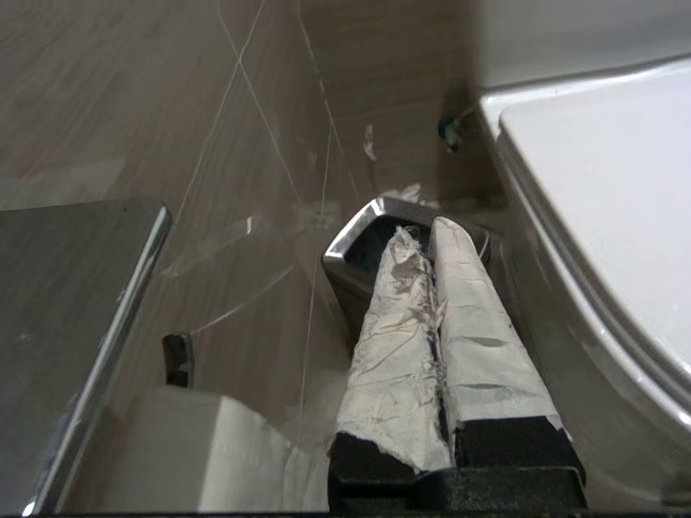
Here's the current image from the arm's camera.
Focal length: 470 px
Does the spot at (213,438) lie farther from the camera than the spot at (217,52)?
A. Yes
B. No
B.
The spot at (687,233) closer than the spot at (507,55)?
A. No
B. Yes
B.
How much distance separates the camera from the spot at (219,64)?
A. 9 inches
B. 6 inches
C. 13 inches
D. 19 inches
D.
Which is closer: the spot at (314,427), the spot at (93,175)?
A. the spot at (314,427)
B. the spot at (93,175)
B.
